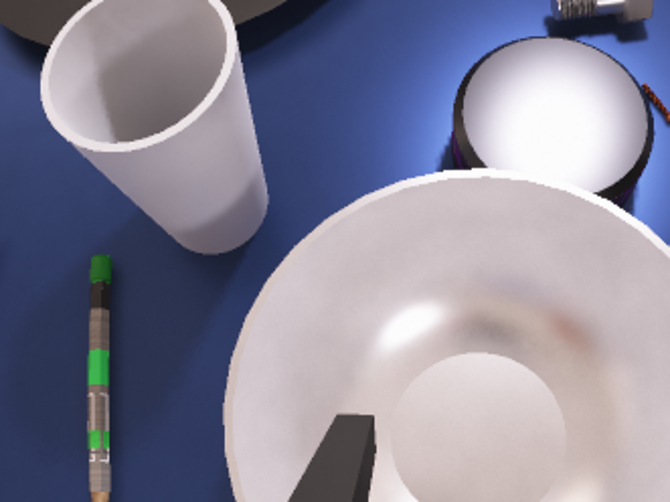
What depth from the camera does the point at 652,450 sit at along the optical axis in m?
0.28

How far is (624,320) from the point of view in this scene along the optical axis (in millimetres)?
292

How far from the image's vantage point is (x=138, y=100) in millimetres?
314

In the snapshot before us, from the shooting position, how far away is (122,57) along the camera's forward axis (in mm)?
293

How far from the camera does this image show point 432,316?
0.32 meters

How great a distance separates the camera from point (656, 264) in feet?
0.88

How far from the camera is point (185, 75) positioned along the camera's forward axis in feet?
1.03
